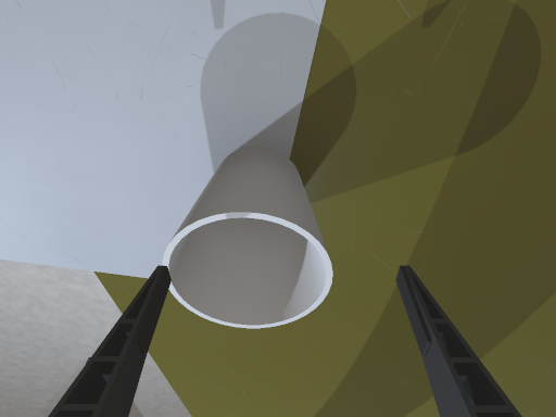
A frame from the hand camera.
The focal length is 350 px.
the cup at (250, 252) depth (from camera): 22.1 cm
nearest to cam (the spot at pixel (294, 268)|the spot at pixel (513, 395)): The spot at pixel (294, 268)
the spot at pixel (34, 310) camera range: 185.6 cm
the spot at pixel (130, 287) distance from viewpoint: 29.6 cm
